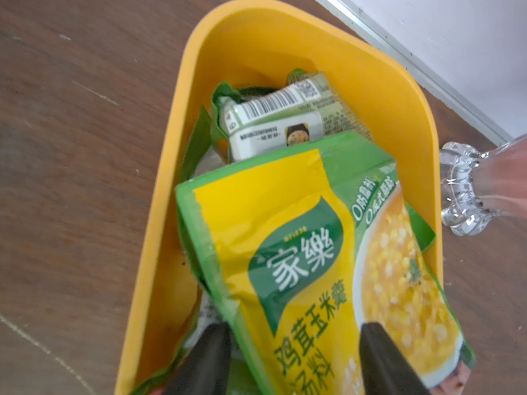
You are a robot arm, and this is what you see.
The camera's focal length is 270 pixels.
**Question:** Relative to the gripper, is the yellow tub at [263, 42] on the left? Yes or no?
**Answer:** yes

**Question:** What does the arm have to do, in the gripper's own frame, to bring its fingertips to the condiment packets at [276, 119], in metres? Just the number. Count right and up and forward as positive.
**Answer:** (-0.003, +0.051, +0.063)

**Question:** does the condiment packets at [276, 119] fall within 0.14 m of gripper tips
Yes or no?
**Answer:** yes

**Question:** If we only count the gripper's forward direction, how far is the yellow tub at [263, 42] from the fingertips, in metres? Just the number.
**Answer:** 0.111

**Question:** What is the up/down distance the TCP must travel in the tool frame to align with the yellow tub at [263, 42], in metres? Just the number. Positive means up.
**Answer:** +0.080

